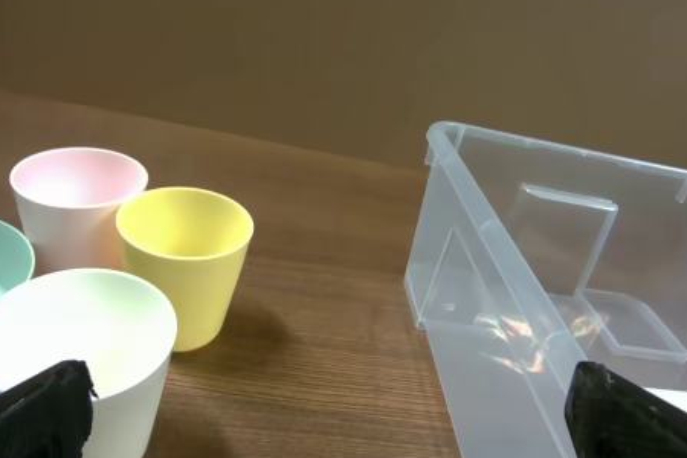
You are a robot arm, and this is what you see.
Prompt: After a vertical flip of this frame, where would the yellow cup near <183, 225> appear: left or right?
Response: Left.

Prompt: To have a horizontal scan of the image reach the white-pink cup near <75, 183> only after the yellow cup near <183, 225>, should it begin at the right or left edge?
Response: Right.

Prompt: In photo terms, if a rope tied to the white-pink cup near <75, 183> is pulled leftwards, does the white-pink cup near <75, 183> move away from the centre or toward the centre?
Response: Away from the centre.

